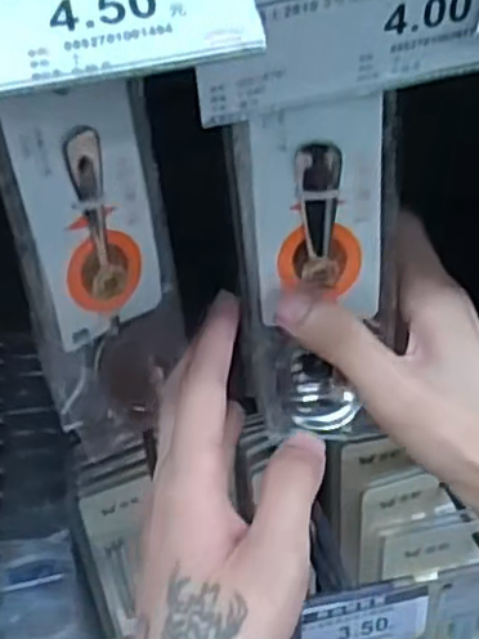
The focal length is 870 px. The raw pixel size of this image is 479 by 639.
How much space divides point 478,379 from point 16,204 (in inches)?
7.65

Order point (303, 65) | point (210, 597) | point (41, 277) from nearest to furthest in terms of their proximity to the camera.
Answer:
1. point (303, 65)
2. point (210, 597)
3. point (41, 277)

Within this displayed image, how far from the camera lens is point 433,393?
13.42 inches

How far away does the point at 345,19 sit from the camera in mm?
243

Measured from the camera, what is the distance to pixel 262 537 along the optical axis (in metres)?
0.303

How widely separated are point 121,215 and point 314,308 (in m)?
0.085

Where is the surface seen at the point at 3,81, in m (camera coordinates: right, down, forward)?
(-0.053, -0.053, 0.204)

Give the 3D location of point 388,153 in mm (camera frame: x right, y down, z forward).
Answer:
(57, -63, 340)

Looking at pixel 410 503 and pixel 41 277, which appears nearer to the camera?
pixel 41 277

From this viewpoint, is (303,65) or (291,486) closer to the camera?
(303,65)

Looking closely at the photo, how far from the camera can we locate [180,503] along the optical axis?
308 mm

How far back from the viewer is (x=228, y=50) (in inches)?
8.15

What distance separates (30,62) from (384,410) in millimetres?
195

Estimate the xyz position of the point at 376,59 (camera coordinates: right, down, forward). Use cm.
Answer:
(3.9, -7.3, 25.6)

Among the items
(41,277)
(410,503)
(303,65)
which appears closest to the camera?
(303,65)

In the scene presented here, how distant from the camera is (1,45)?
8.17 inches

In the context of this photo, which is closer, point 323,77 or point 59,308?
point 323,77

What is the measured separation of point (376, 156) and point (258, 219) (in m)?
0.051

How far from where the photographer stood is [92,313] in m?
0.364

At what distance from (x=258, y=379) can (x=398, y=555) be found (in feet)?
0.518

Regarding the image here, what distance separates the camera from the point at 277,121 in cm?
32.7

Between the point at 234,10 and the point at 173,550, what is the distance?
0.595 ft

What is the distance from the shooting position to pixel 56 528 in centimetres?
53.3
